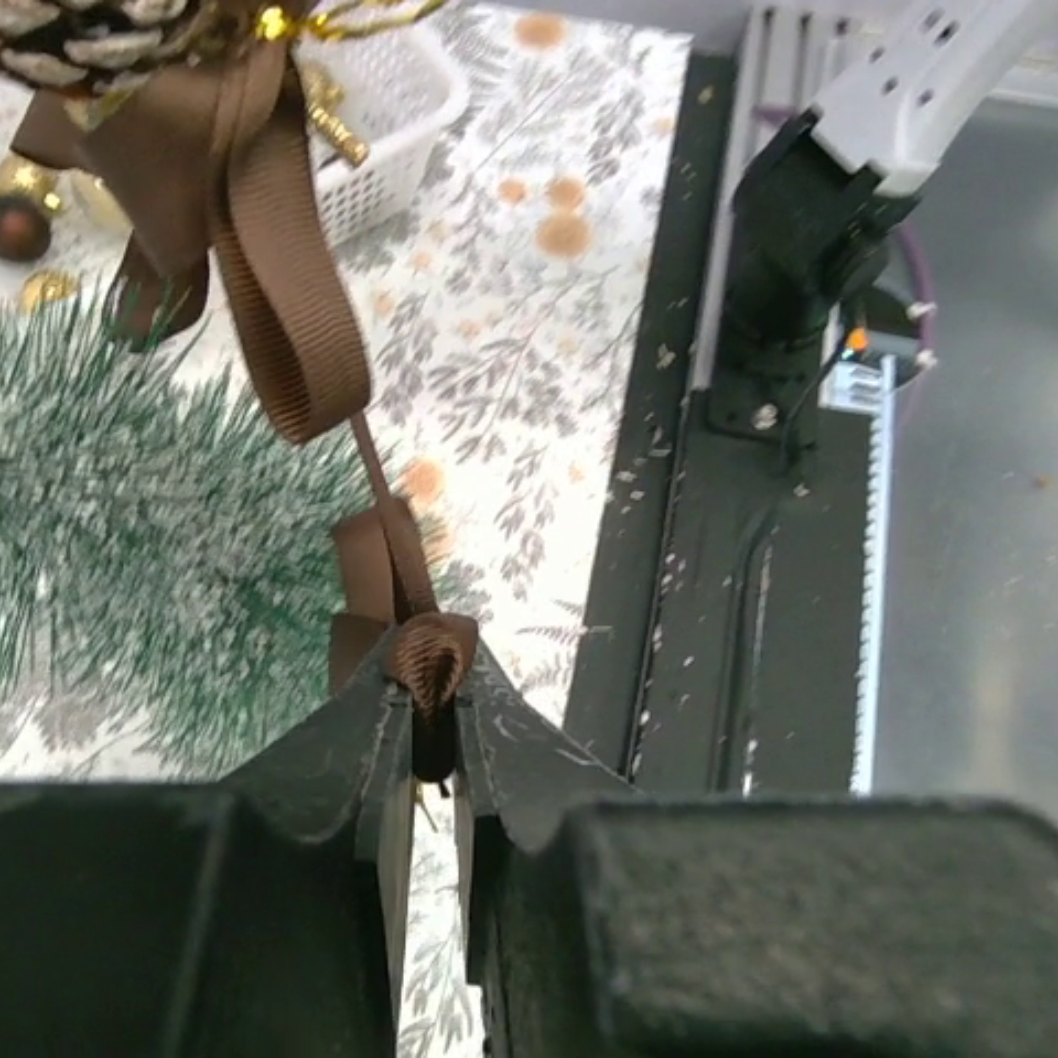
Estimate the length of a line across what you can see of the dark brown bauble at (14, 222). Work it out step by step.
Actual size ≈ 4.4 cm
Edge pixels: (14, 195), (14, 261)
Size in pixels = 261 - 195 = 66 px
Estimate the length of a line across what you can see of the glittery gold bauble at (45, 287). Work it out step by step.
Actual size ≈ 3.7 cm
Edge pixels: (20, 296), (74, 277)
Size in pixels = √((74 - 20)² + (296 - 277)²) = 57 px
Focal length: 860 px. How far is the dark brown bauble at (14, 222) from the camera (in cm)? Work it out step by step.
Distance from the camera = focal length × actual size / size in pixels = 860 × 4.4 / 66 = 57.3 cm
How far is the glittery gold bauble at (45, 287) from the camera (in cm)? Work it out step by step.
Distance from the camera = focal length × actual size / size in pixels = 860 × 3.7 / 57 = 55.8 cm
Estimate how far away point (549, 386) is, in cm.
57.4
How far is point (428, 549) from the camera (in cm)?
53.0
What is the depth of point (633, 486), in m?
0.549
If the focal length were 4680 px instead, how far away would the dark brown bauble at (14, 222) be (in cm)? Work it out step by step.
Distance from the camera = focal length × actual size / size in pixels = 4680 × 4.4 / 66 = 312.0 cm
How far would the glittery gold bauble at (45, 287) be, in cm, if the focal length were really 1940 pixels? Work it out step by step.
Distance from the camera = focal length × actual size / size in pixels = 1940 × 3.7 / 57 = 125.9 cm
